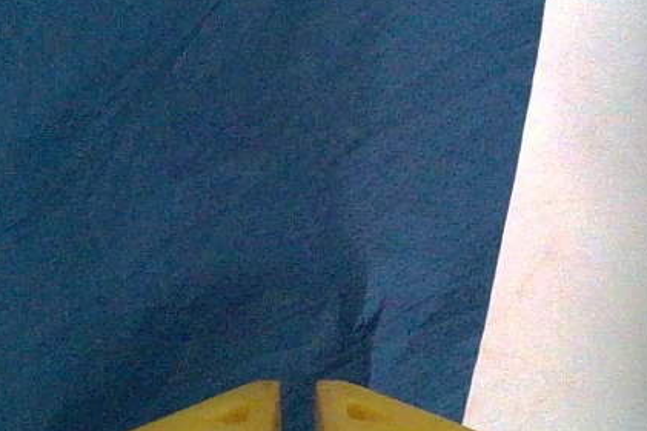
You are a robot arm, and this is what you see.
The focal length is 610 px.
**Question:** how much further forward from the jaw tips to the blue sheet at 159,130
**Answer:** 89 mm.

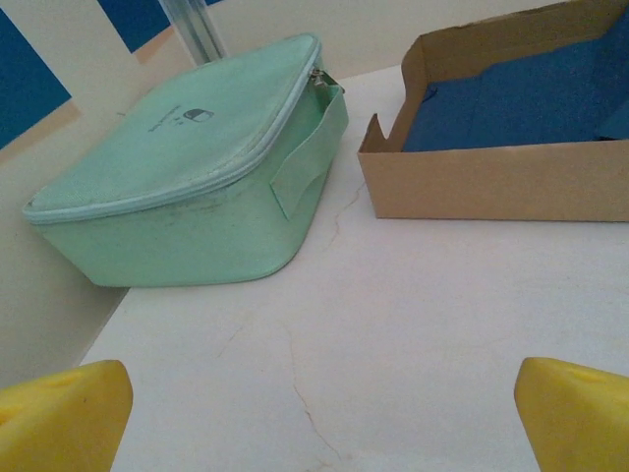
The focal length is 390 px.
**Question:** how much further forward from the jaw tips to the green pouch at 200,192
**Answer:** 157 mm.

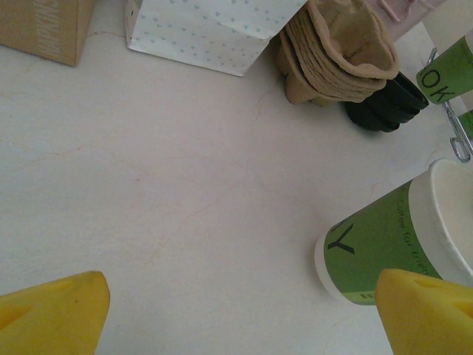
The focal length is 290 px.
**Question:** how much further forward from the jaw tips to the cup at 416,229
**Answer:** 64 mm.

